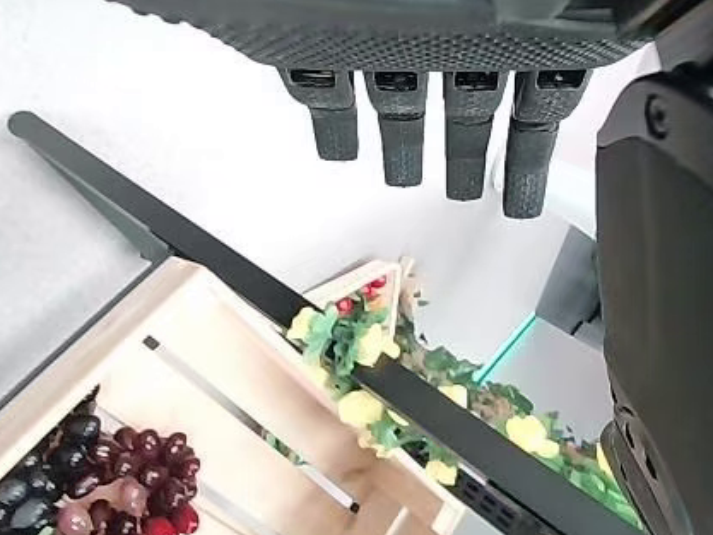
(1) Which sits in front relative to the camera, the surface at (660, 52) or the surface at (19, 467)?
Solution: The surface at (660, 52)
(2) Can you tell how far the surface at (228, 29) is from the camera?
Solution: 6.9 cm
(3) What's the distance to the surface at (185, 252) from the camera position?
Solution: 48.4 cm
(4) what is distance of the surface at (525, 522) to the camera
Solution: 32.5 cm
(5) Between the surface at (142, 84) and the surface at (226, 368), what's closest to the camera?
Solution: The surface at (226, 368)
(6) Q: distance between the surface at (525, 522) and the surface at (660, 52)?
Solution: 33.1 cm
